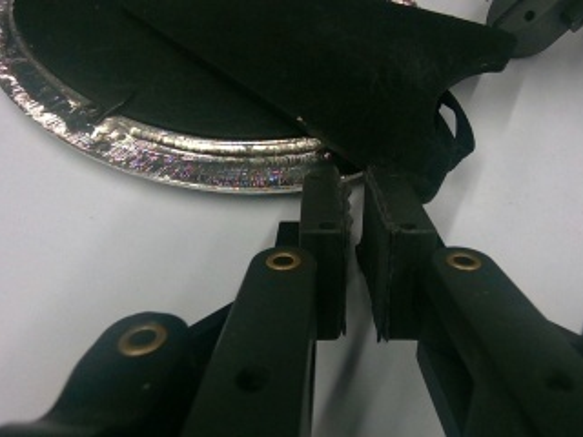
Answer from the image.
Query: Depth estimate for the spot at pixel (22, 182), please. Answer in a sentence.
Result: It's roughly 5.0 in from the lens.
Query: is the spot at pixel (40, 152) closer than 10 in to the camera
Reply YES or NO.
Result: YES
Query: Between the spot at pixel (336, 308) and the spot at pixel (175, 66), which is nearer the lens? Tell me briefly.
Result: The spot at pixel (336, 308), I think.
